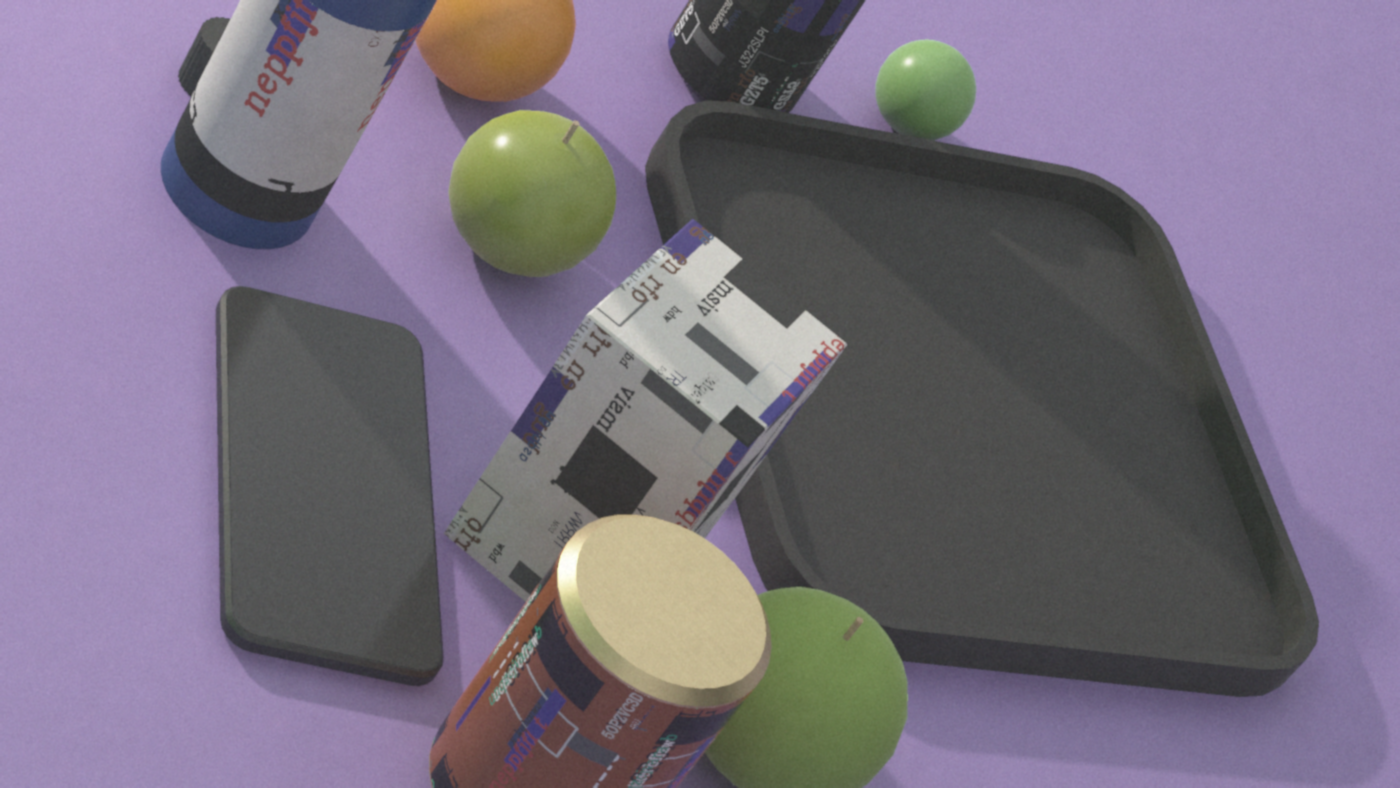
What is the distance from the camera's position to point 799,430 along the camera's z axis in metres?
1.349

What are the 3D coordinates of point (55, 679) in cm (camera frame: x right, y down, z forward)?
(-20.3, 9.0, 111.4)

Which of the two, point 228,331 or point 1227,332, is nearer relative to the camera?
point 228,331

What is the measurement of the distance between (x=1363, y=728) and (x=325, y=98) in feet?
1.590

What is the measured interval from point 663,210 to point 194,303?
0.221 m

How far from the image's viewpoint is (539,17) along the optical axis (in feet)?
4.457

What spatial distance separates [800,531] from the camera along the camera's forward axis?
131.3 centimetres

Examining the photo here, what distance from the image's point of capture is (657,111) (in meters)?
1.443

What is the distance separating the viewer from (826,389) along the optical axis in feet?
4.503

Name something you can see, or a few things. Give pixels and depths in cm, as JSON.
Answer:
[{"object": "phone", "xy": [325, 489], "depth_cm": 120.9}, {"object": "tray", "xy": [996, 410], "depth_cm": 141.2}]

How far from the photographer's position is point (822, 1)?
1413 mm

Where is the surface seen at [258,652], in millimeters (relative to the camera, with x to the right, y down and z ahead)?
(-144, 85, 1156)

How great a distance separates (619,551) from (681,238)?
0.142 metres

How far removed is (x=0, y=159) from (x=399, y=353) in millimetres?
157

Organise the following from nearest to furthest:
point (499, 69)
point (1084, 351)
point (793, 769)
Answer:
point (793, 769)
point (499, 69)
point (1084, 351)

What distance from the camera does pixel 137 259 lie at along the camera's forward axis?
4.106 feet

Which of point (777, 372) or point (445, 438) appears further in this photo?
point (445, 438)

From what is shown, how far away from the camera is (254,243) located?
1.280m
